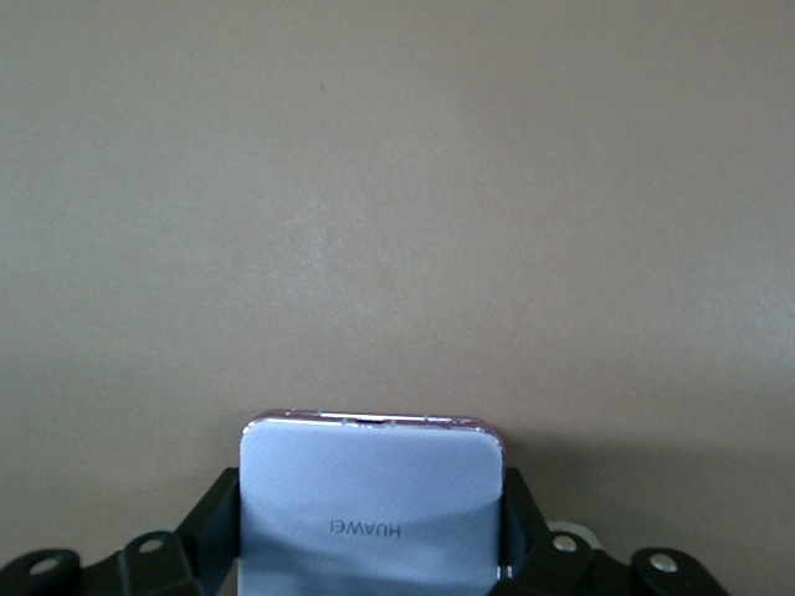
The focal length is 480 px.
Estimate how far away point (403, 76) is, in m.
0.169
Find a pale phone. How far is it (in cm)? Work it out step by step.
Location: (363, 503)
Opposite edges: (241, 502), (499, 502)
Size in pixels = 499 - 241 = 258 px
True size ≈ 7.1 cm
Depth = focal length × true size / size in pixels = 480 × 7.1 / 258 = 13.2 cm
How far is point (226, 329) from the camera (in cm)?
16.3
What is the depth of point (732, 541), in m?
0.148
